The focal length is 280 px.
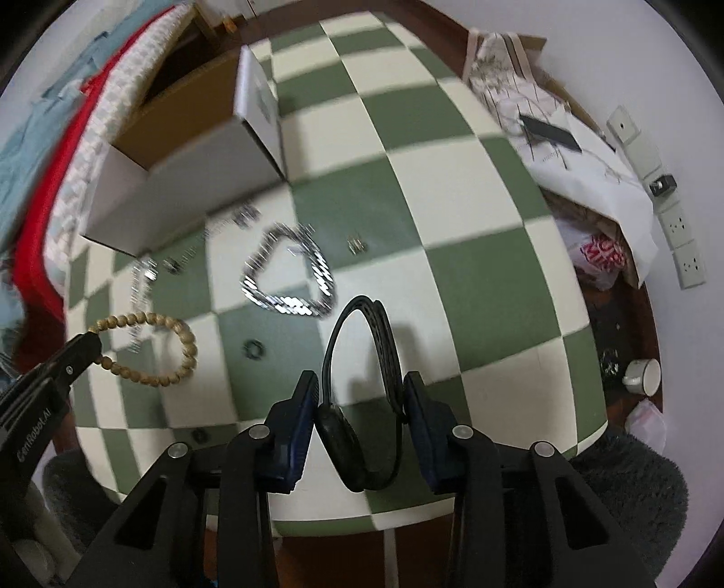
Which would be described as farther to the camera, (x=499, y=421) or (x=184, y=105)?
(x=184, y=105)

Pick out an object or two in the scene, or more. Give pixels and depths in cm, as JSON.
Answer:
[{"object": "dark phone-like slab", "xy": [549, 132], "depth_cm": 40.8}]

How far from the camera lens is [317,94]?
0.675 ft

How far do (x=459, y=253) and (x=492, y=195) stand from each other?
0.054 metres

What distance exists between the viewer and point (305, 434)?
0.089 meters

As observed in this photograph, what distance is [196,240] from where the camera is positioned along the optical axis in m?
0.198

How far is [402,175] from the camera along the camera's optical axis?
7.09 inches

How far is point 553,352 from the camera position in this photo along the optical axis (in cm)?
14.9

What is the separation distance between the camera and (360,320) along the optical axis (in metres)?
0.170

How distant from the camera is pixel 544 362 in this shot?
0.149m

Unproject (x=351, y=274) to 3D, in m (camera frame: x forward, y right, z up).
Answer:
(0.175, -0.006, 0.021)

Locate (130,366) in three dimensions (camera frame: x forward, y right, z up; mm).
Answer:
(193, -217, -56)

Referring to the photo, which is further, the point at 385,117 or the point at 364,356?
the point at 385,117

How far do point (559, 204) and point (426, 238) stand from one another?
1.637 feet

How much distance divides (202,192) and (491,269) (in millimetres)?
212

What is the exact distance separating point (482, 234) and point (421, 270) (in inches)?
1.91

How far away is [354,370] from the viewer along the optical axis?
166 millimetres
